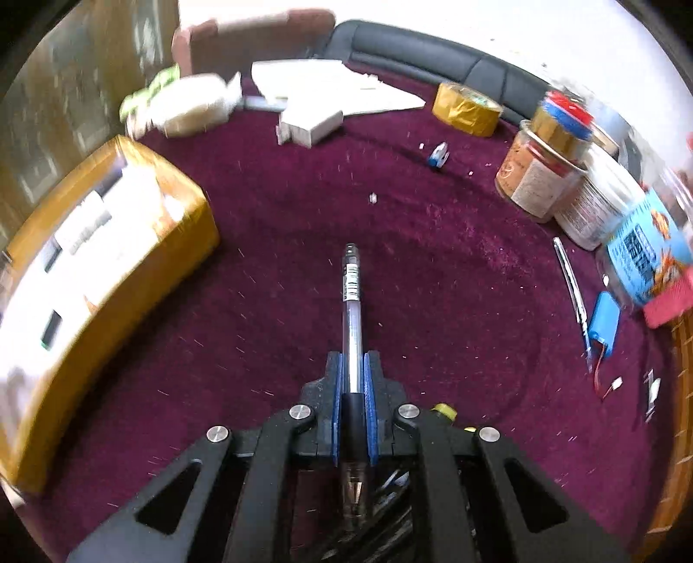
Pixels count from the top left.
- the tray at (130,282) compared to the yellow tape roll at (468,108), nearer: The tray.
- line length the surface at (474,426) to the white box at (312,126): 28.9 centimetres.
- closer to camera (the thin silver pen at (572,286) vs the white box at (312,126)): The thin silver pen.
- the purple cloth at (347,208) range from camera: 20.3 centimetres.
